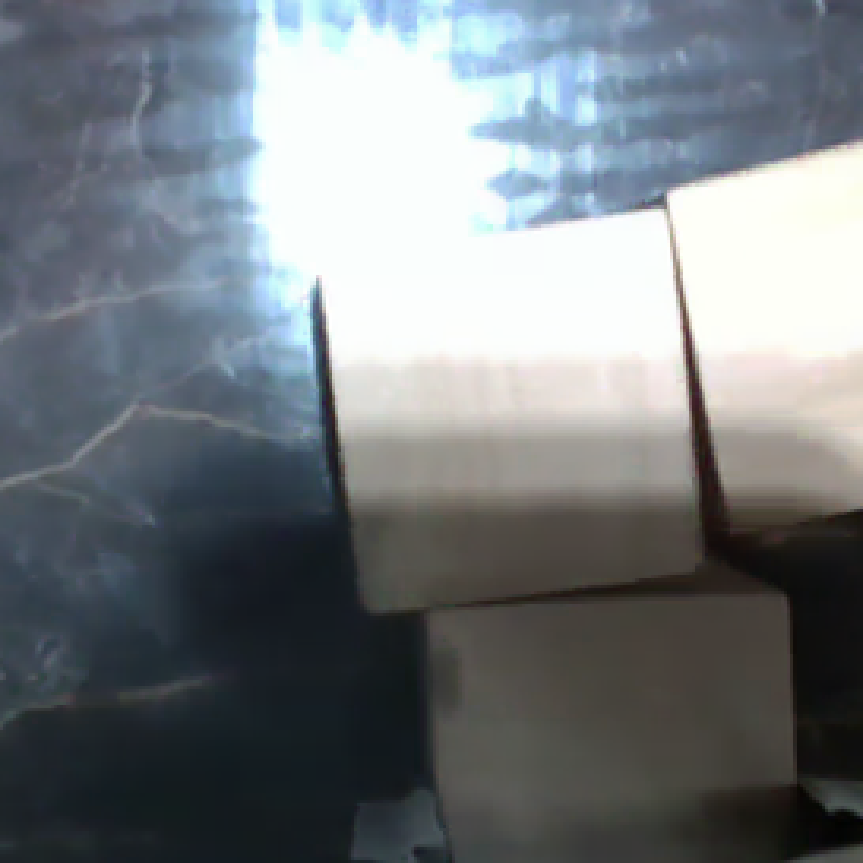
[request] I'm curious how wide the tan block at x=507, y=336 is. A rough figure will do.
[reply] Around 0.05 metres, I'd say.
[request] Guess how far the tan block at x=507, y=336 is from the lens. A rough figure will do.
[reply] About 0.19 metres.
